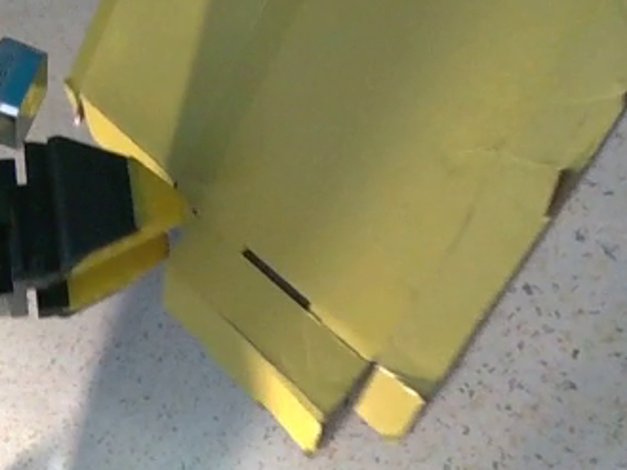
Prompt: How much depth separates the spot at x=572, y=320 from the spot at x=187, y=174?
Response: 12.7cm

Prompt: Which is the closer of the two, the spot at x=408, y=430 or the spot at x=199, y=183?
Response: The spot at x=408, y=430

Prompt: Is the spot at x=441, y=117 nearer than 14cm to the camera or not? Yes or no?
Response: No

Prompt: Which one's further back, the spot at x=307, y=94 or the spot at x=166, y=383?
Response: The spot at x=166, y=383

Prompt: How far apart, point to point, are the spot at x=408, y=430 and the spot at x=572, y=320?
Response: 8.2cm

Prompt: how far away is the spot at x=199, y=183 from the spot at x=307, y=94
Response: 8.1cm

